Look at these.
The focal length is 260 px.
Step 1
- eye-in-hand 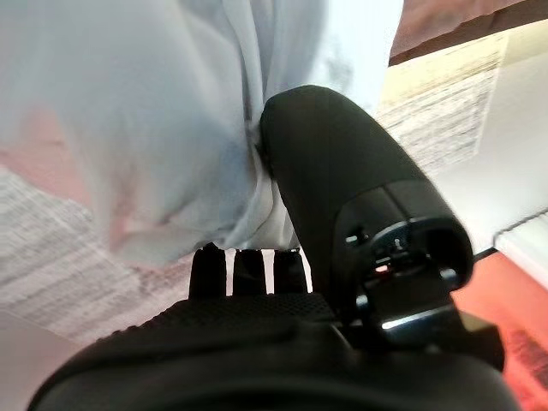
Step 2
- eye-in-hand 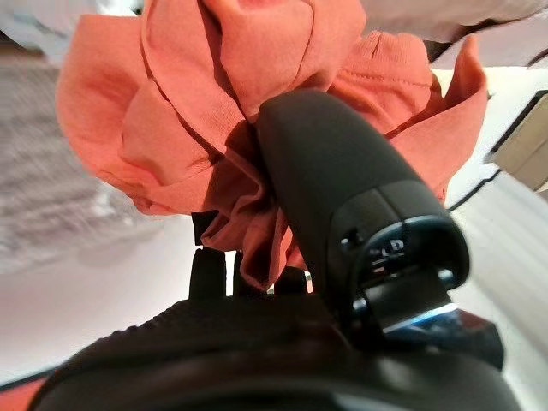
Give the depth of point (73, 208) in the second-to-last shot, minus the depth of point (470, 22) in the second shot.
26.3 centimeters

